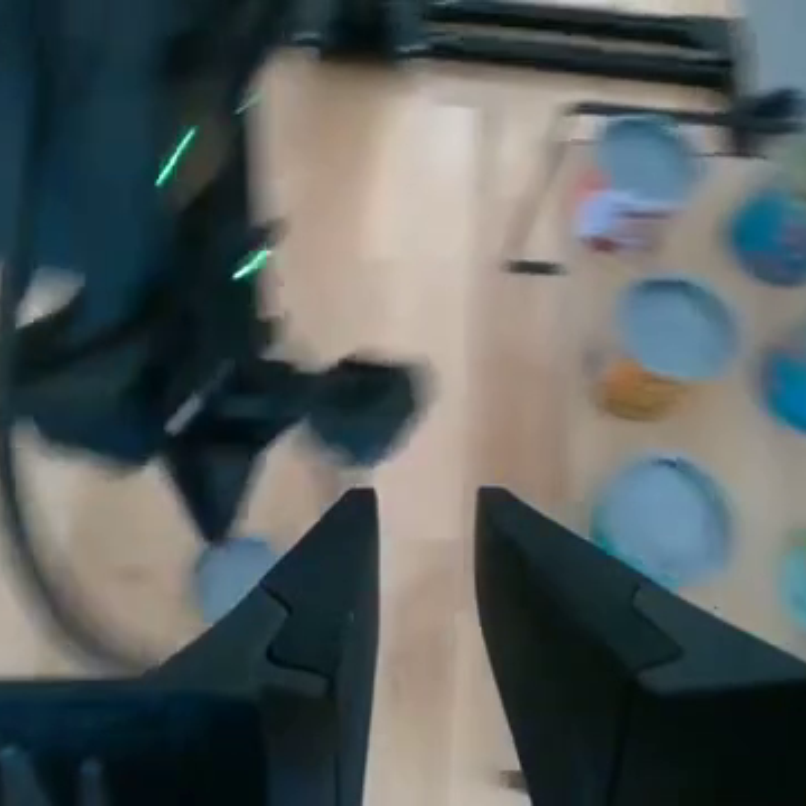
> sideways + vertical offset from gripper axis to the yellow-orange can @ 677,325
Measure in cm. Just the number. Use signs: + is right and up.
16.1, -4.3
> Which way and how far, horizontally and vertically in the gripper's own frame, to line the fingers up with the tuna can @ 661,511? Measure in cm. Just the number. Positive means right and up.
14.5, -12.6
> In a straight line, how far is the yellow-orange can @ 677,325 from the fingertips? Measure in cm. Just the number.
32.4
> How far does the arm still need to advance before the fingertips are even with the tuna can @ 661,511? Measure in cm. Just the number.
22.6
